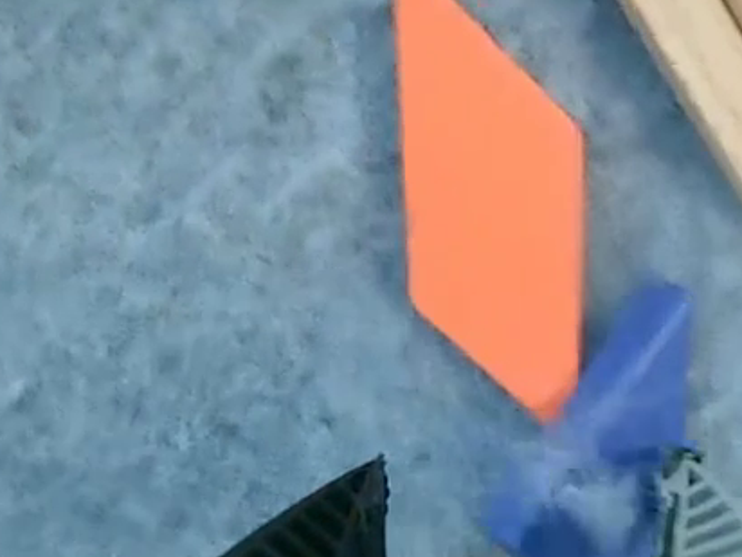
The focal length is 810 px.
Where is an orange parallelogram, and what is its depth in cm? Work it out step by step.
Pixel: (492, 154)
Edges: (405, 189), (583, 180)
Size in the image = √((583 - 405)² + (189 - 180)²) = 178 px
Actual size ≈ 2.6 cm
Depth = focal length × actual size / size in the image = 810 × 2.6 / 178 = 11.8 cm
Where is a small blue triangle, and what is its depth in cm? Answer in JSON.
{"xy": [624, 415], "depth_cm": 12.0}
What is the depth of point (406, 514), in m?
0.14
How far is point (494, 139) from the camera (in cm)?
11.4
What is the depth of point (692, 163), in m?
0.12
